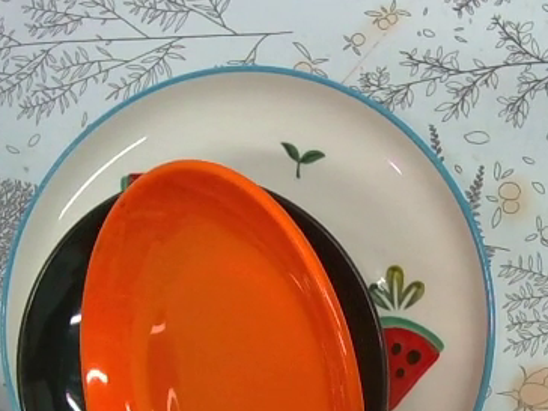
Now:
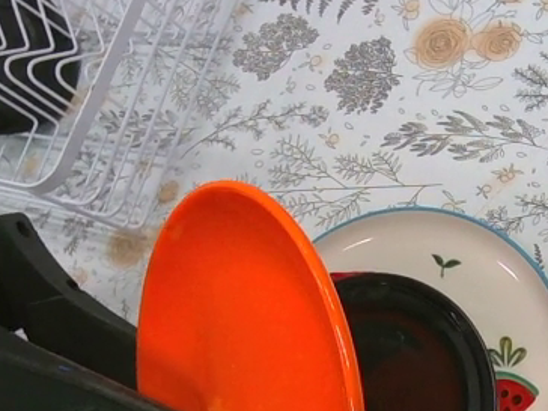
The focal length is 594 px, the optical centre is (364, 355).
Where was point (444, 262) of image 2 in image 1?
[301, 155]
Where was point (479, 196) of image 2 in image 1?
[348, 51]
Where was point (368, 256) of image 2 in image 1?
[184, 147]
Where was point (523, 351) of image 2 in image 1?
[420, 286]
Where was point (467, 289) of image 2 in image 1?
[336, 196]
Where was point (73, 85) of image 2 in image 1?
out of view
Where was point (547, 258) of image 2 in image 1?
[447, 145]
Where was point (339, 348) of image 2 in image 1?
moved
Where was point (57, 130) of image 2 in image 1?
out of view
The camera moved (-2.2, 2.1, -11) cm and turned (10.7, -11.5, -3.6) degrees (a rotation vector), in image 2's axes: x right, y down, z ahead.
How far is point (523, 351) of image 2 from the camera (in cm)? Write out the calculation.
Same point in image 1: (420, 286)
Lens distortion: small
Without the rotation = (420, 286) rotated by (-10.7, 11.5, 3.6) degrees = (545, 405)
Parallax in y = 405 - 351 = 54 px
Pixels from centre = 405 - 355 = 50 px
Depth = (focal length * move down - pixels from centre * move ahead) / parallax = (594 * 2.1 - 50 * (-11)) / 54 = (1247.4 - (-550)) / 54 = 1797.4 / 54 = 33.3 cm
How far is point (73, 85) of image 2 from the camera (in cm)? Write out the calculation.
Same point in image 1: out of view, so can't triangulate
Estimated depth: about 53.8 cm
